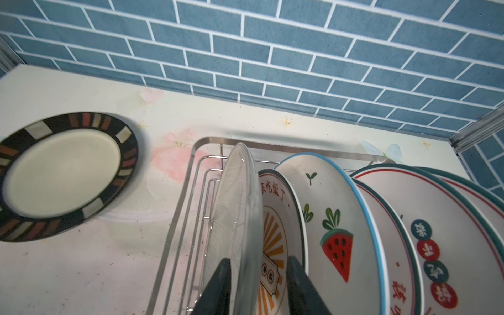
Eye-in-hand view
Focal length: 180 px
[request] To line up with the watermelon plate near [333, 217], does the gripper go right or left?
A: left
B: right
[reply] B
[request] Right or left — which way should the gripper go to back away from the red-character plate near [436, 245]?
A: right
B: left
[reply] B
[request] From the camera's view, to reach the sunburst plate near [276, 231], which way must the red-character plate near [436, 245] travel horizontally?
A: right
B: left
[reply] B
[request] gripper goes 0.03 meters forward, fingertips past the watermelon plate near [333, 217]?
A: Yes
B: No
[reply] B
